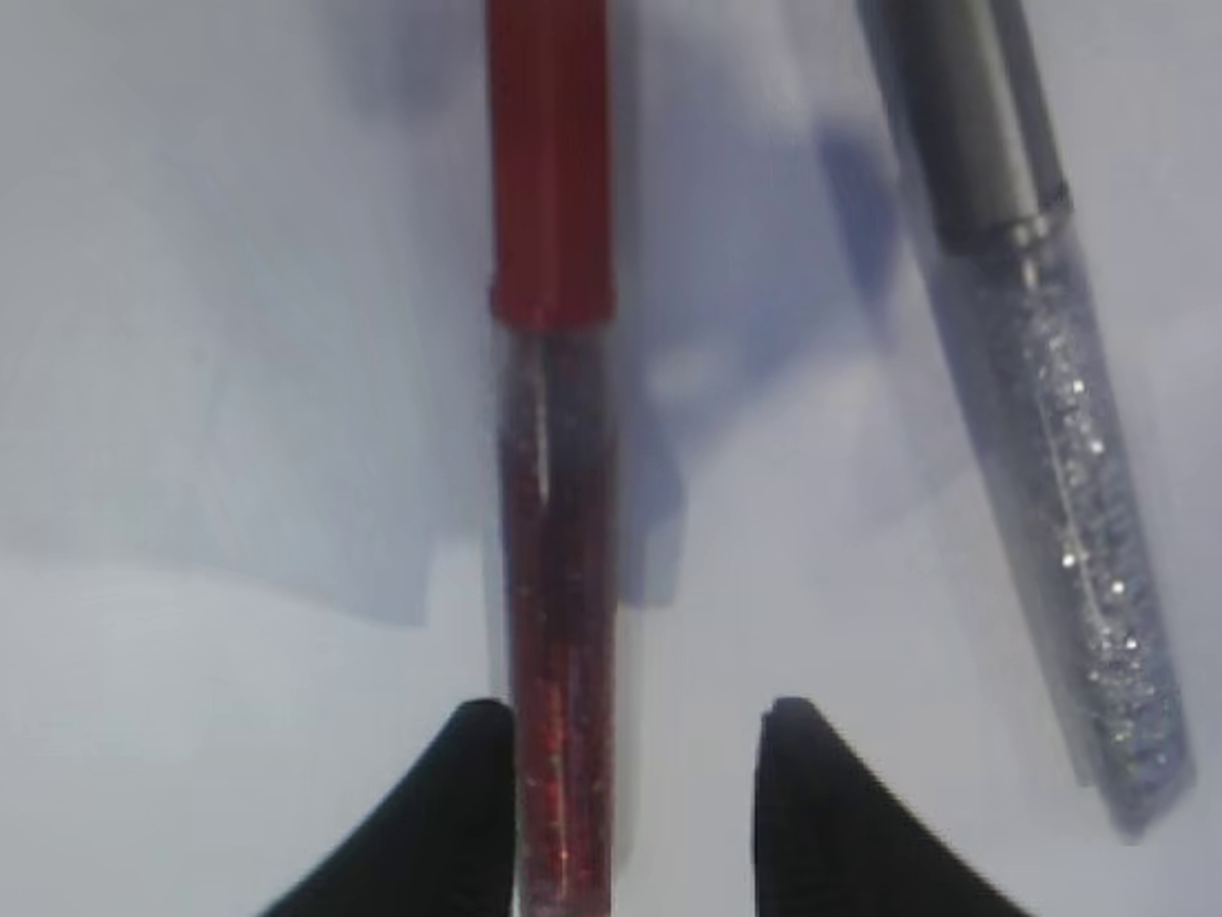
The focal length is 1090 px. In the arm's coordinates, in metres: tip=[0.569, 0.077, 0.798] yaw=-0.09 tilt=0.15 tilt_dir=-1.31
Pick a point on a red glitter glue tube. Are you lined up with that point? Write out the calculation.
Red glitter glue tube: pixel (552, 295)
Going straight down, the gripper lands at: (627, 646)
Offset right in the picture: about -0.008 m
Offset up in the picture: about 0.048 m
Picture right, in the arm's axes = (cos(yaw), sin(yaw)) = (cos(-0.09), sin(-0.09)) = (0.996, -0.090)
Picture up, in the arm's axes = (-sin(yaw), cos(yaw)) = (0.090, 0.996)
Move = offset right * picture right + offset up * picture up = -0.008 * (0.996, -0.090) + 0.048 * (0.090, 0.996) = (-0.004, 0.049) m
New position = tip + move = (0.569, 0.077) + (-0.004, 0.049) = (0.565, 0.126) m
Distance to move = sqrt((-0.004)^2 + 0.049^2) = 0.049 m
Lined up (within 0.02 m)? 0.049 >= 0.02, so no
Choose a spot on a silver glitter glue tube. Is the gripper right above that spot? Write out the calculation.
Silver glitter glue tube: pixel (1012, 300)
Going straight down, the gripper lands at: (627, 646)
Offset right in the picture: about 0.042 m
Offset up in the picture: about 0.047 m
Picture right, in the arm's axes = (cos(yaw), sin(yaw)) = (cos(-0.09), sin(-0.09)) = (0.996, -0.090)
Picture up, in the arm's axes = (-sin(yaw), cos(yaw)) = (0.090, 0.996)
Move = offset right * picture right + offset up * picture up = 0.042 * (0.996, -0.090) + 0.047 * (0.090, 0.996) = (0.046, 0.043) m
New position = tip + move = (0.569, 0.077) + (0.046, 0.043) = (0.615, 0.120) m
Distance to move = sqrt(0.046^2 + 0.043^2) = 0.063 m
Lined up (within 0.02 m)? 0.063 >= 0.02, so no
